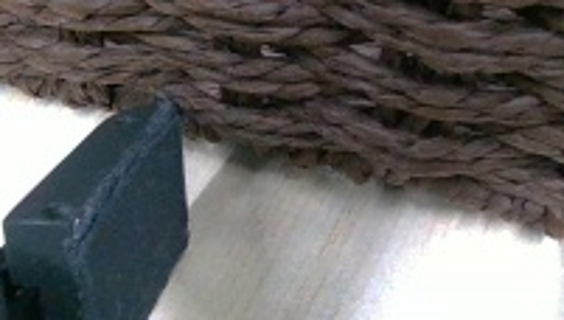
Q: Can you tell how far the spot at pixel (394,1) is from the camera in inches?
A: 2.6 inches.
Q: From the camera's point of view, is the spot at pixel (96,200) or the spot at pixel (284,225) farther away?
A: The spot at pixel (284,225).
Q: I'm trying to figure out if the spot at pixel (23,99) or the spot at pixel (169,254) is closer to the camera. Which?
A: The spot at pixel (169,254).
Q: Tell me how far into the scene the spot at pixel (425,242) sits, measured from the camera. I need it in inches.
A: 4.1 inches.
